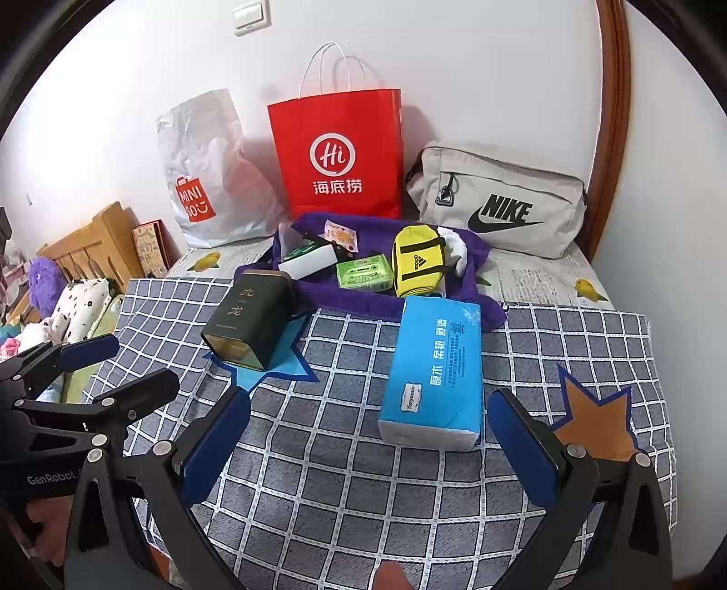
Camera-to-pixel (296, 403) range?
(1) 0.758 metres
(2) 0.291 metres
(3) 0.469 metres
2
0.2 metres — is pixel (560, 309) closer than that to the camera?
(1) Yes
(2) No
2
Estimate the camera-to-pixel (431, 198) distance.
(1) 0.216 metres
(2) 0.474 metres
2
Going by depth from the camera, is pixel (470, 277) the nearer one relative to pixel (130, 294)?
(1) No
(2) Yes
2
